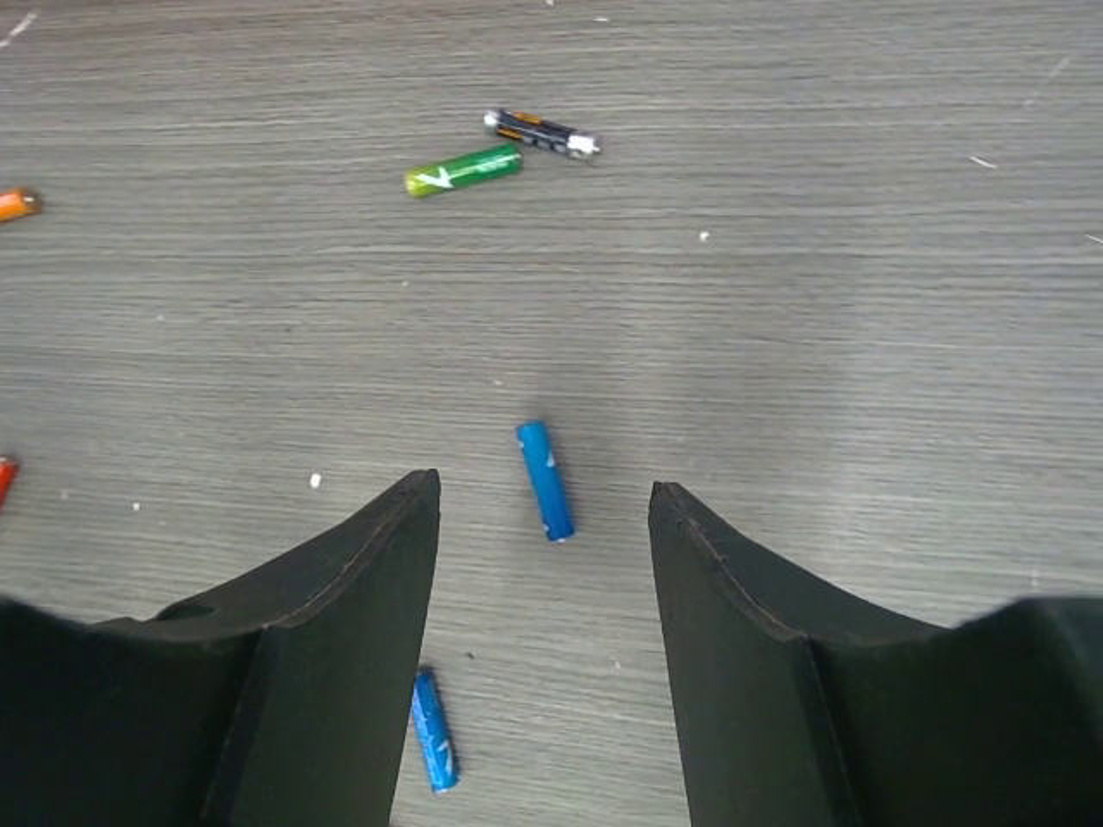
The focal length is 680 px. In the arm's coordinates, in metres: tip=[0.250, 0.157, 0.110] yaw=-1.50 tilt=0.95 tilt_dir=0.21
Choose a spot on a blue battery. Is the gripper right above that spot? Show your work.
Blue battery: pixel (535, 440)
Spot straight below the gripper: (596, 478)
Offset right in the image ~ -0.020 m
Offset up in the image ~ 0.013 m
Image right, in the arm's axes = (cos(yaw), sin(yaw)) = (cos(-1.50), sin(-1.50)) = (0.071, -0.997)
Image up, in the arm's axes = (-sin(yaw), cos(yaw)) = (0.997, 0.071)
Move = offset right * image right + offset up * image up = -0.020 * (0.071, -0.997) + 0.013 * (0.997, 0.071) = (0.012, 0.021) m
Target = tip + move = (0.250, 0.157) + (0.012, 0.021) = (0.262, 0.178) m
Length of the move = sqrt(0.012**2 + 0.021**2) = 0.024 m
Lined up (within 0.02 m)? 0.024 >= 0.02, so no
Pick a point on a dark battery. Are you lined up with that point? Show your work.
Dark battery: pixel (523, 128)
Spot straight below the gripper: (596, 478)
Offset right in the image ~ -0.024 m
Offset up in the image ~ 0.126 m
Image right, in the arm's axes = (cos(yaw), sin(yaw)) = (cos(-1.50), sin(-1.50)) = (0.071, -0.997)
Image up, in the arm's axes = (-sin(yaw), cos(yaw)) = (0.997, 0.071)
Move = offset right * image right + offset up * image up = -0.024 * (0.071, -0.997) + 0.126 * (0.997, 0.071) = (0.124, 0.033) m
Target = tip + move = (0.250, 0.157) + (0.124, 0.033) = (0.374, 0.190) m
Length of the move = sqrt(0.124**2 + 0.033**2) = 0.128 m
Lined up (within 0.02 m)? 0.128 >= 0.02, so no
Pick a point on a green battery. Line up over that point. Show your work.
Green battery: pixel (476, 167)
Spot straight below the gripper: (596, 478)
Offset right in the image ~ -0.042 m
Offset up in the image ~ 0.113 m
Image right, in the arm's axes = (cos(yaw), sin(yaw)) = (cos(-1.50), sin(-1.50)) = (0.071, -0.997)
Image up, in the arm's axes = (-sin(yaw), cos(yaw)) = (0.997, 0.071)
Move = offset right * image right + offset up * image up = -0.042 * (0.071, -0.997) + 0.113 * (0.997, 0.071) = (0.110, 0.050) m
Target = tip + move = (0.250, 0.157) + (0.110, 0.050) = (0.360, 0.207) m
Length of the move = sqrt(0.110**2 + 0.050**2) = 0.121 m
Already lined up (within 0.02 m)? 0.121 >= 0.02, so no
